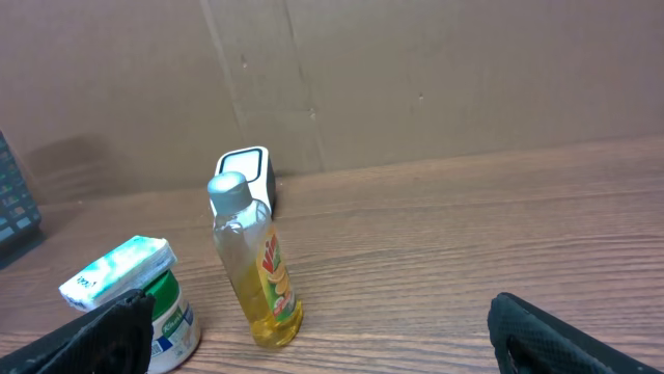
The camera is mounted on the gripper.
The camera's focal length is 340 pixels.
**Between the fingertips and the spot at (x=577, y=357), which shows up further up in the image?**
the fingertips

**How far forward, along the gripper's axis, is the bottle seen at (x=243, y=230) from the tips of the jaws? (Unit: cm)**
15.1

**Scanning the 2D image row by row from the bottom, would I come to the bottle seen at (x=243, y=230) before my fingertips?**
no

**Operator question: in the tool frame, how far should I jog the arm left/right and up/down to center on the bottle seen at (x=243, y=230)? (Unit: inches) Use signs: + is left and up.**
(2.7, -2.7)

